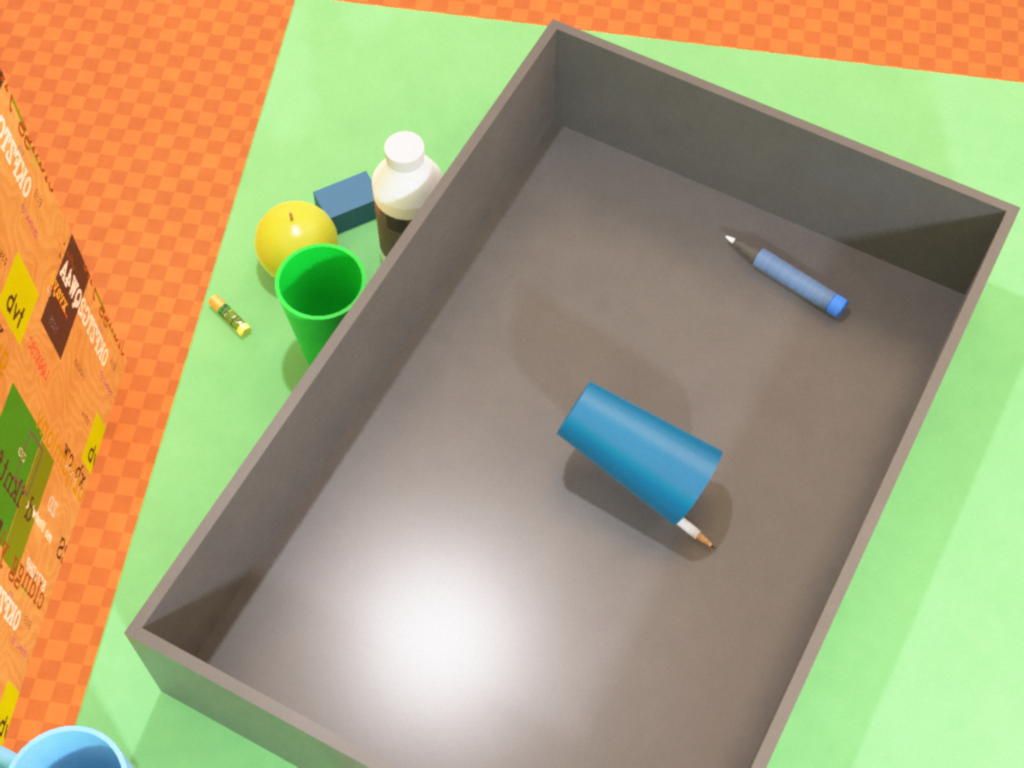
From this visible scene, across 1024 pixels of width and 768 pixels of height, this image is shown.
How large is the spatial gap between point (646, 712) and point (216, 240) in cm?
134.8

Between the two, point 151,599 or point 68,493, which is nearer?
point 151,599

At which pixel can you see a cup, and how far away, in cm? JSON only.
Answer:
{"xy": [318, 292], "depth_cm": 118.1}

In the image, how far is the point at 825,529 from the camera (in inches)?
44.52

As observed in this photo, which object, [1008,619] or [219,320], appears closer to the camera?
[1008,619]

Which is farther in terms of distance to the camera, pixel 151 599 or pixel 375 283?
pixel 375 283

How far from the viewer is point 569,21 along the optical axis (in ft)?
7.978

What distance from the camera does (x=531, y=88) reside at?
122.7 centimetres

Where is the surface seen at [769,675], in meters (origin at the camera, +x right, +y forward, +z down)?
(0.185, 1.074, 0.209)

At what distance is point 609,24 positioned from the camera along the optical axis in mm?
2429

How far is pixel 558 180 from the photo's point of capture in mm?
1291

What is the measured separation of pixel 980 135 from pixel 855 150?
0.722 feet

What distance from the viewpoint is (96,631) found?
75.44 inches

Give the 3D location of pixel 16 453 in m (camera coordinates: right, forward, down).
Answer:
(-0.583, 1.763, 0.082)

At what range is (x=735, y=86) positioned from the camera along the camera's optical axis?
134.8 cm

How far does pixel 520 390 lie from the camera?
1189mm

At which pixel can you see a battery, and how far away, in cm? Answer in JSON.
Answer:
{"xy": [229, 315], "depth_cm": 121.3}

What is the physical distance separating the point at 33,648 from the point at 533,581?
102.8cm

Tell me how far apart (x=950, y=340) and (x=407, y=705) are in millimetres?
468
